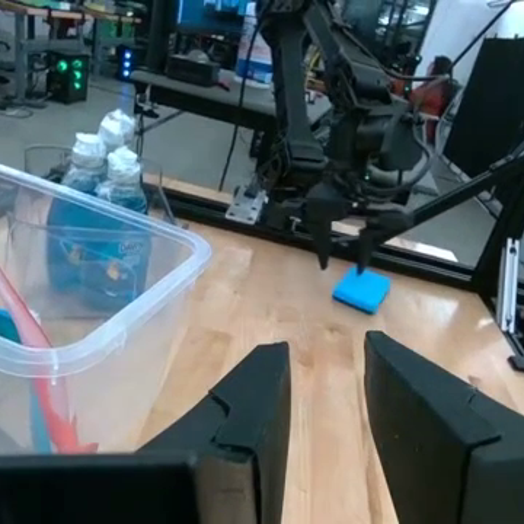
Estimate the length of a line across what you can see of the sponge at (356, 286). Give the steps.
Physical size ≈ 6.5 cm
Edges: (341, 279), (383, 298)
Apparent size = sqrt((383 - 341)^2 + (298 - 279)^2) = 46 px
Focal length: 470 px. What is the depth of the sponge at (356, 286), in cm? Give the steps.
Depth = focal length * physical size / apparent size = 470 * 6.5 / 46 = 66.4 cm
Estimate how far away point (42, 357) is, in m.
0.21
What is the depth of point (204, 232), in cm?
74.7
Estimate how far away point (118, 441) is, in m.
0.36
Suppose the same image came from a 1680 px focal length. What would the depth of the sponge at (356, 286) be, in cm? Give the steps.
Depth = focal length * physical size / apparent size = 1680 * 6.5 / 46 = 237.4 cm
